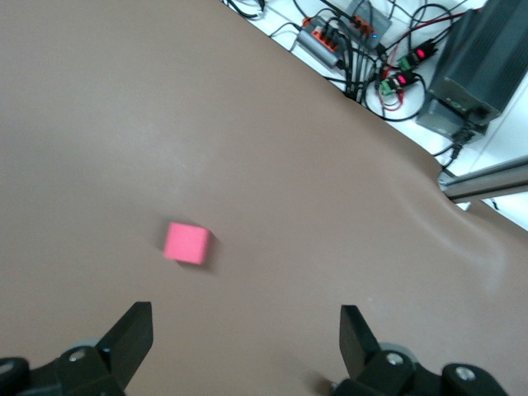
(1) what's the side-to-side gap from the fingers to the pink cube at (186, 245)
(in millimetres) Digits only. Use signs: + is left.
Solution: +125
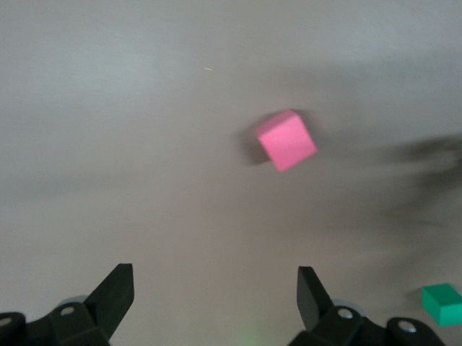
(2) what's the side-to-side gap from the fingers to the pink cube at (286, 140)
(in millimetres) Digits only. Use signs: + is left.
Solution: -82
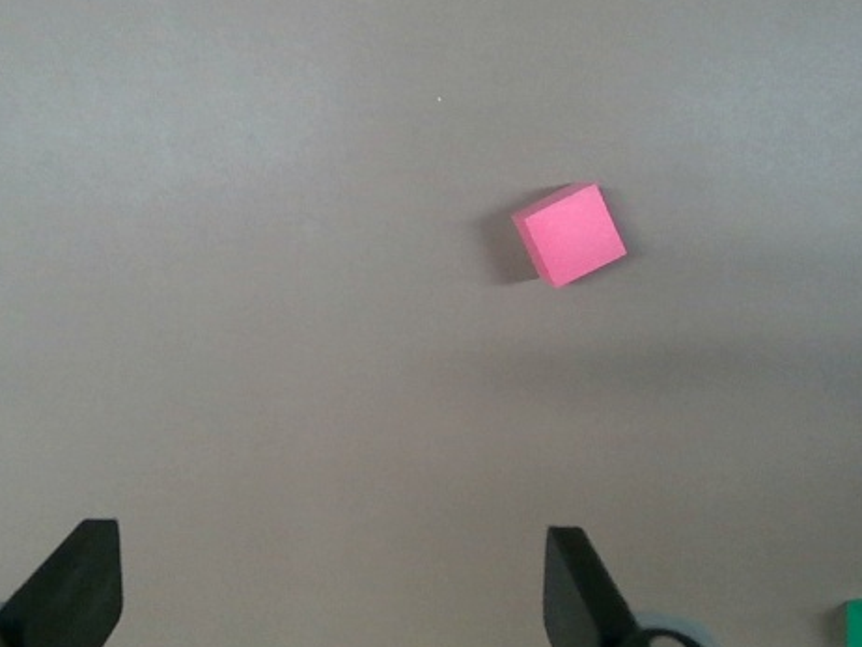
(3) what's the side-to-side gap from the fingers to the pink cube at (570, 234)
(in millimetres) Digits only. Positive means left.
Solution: -153
